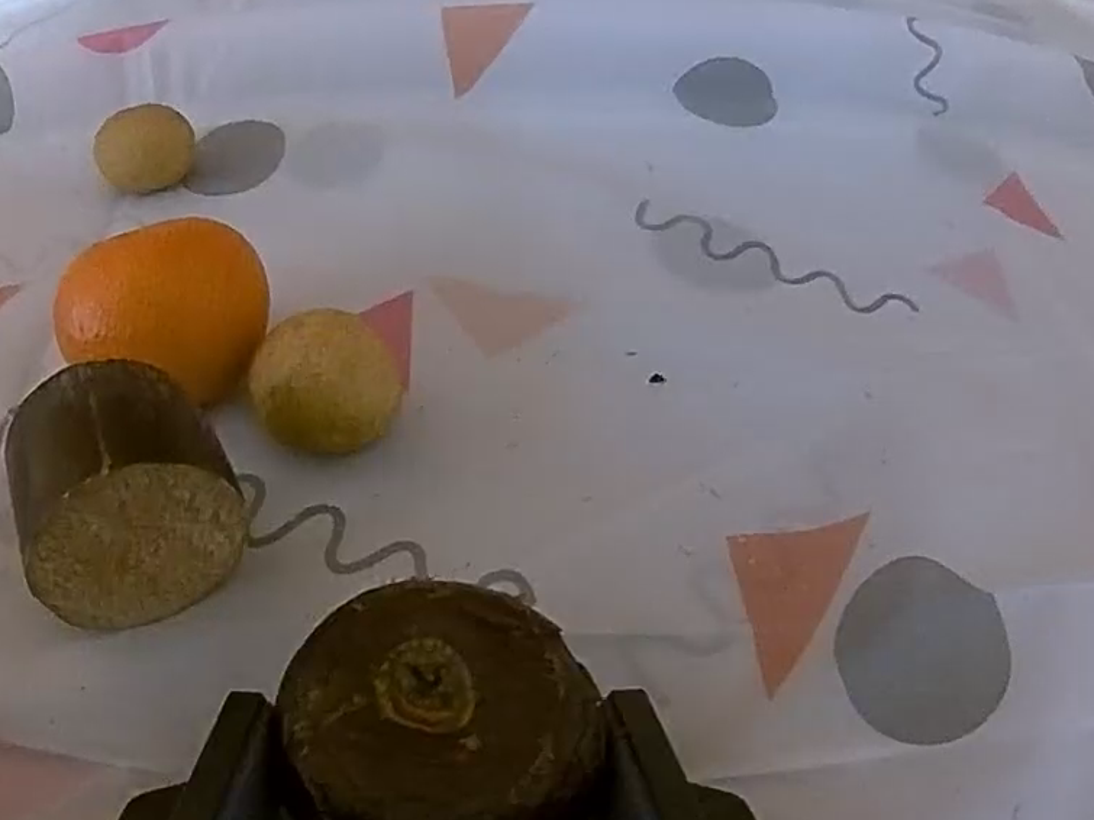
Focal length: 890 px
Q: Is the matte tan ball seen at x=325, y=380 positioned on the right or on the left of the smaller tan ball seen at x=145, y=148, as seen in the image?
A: right
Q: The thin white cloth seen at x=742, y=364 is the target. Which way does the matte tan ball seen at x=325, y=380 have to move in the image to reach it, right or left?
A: right
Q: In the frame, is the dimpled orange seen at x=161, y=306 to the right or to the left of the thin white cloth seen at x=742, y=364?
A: left
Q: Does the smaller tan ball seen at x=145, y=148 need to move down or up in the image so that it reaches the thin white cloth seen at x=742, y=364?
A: down
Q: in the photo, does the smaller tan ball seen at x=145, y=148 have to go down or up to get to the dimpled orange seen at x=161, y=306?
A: down
